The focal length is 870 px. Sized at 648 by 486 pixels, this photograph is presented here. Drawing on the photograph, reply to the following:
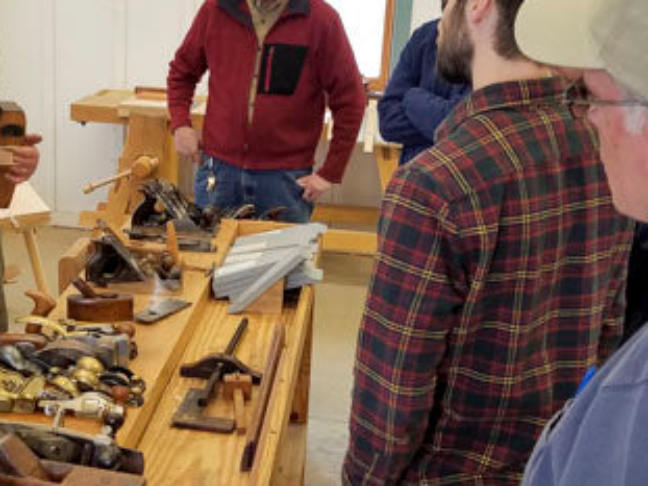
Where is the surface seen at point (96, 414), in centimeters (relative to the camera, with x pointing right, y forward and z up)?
(-45, 172, -34)

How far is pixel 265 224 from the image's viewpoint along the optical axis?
3.01 m

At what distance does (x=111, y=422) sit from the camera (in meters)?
1.72

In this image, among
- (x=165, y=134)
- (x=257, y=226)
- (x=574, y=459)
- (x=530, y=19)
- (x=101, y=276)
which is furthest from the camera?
(x=165, y=134)

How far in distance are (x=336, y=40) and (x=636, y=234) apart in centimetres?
201

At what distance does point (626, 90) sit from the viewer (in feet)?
2.75

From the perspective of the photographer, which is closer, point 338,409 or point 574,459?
point 574,459

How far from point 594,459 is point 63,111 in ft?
17.0

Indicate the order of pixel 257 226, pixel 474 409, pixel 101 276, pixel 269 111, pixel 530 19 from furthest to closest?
pixel 269 111 > pixel 257 226 > pixel 101 276 > pixel 474 409 > pixel 530 19

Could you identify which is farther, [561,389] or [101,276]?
[101,276]

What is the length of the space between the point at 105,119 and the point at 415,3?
1.96 meters

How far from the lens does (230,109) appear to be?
356cm

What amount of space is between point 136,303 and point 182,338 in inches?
8.1

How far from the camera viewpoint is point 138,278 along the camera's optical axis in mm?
2397

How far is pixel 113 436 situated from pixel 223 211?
2.00m

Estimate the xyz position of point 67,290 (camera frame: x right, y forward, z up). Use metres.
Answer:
(-0.68, 2.31, -0.13)

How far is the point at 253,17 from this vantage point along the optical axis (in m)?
3.50

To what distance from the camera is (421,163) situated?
139 centimetres

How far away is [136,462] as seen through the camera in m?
1.53

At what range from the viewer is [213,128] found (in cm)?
364

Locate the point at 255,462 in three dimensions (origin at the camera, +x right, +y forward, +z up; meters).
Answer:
(-0.13, 1.69, -0.42)

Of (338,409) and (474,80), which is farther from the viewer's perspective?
(338,409)

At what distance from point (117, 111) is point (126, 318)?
111 inches
